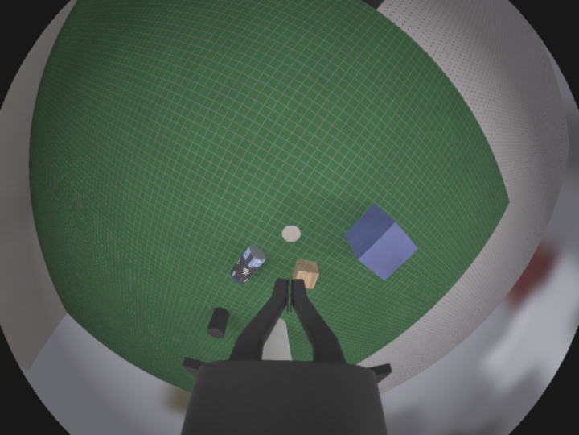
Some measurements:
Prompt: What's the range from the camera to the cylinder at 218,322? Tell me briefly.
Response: 26.4 cm from the camera.

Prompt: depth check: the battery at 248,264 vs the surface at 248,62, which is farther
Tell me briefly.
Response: I'd go with the battery at 248,264.

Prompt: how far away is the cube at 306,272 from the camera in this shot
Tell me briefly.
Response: Roughly 23.0 cm from the viewpoint.

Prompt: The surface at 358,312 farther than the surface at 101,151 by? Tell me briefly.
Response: I'd say 12.8 cm.

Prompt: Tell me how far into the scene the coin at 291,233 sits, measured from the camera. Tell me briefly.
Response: I'd say 23.6 cm.

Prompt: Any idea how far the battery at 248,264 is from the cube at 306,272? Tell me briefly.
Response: They're about 7.3 cm apart.

